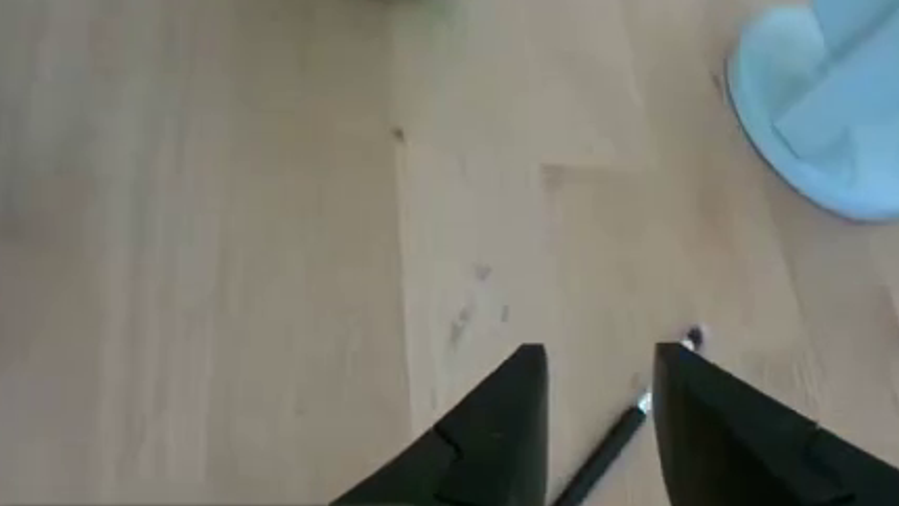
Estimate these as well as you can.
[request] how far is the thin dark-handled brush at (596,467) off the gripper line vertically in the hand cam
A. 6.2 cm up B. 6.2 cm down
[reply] B. 6.2 cm down
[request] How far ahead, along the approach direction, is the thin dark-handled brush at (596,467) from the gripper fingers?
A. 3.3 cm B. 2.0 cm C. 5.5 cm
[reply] C. 5.5 cm
